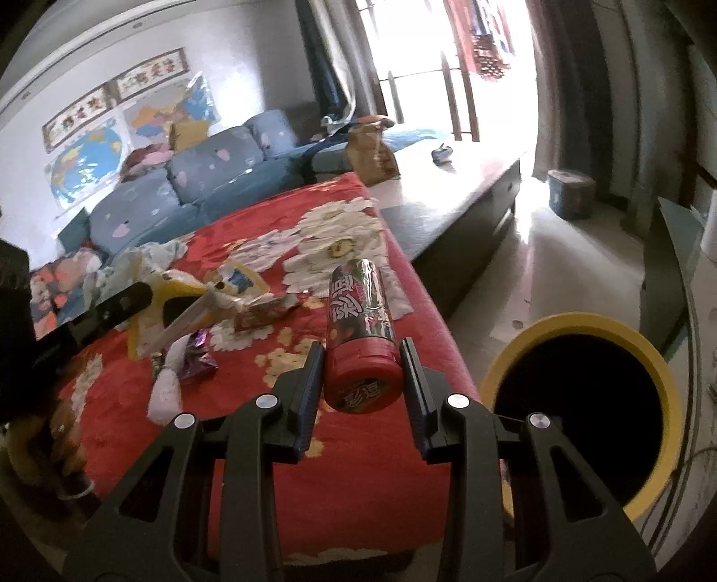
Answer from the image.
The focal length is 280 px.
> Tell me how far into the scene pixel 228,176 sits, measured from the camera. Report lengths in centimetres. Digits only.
231.0
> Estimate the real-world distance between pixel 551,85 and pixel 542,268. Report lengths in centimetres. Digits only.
121.3
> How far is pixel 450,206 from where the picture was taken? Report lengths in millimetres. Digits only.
778
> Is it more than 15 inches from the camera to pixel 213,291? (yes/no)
no
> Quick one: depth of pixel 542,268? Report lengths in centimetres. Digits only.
105.6
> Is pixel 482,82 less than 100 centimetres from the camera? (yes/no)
no
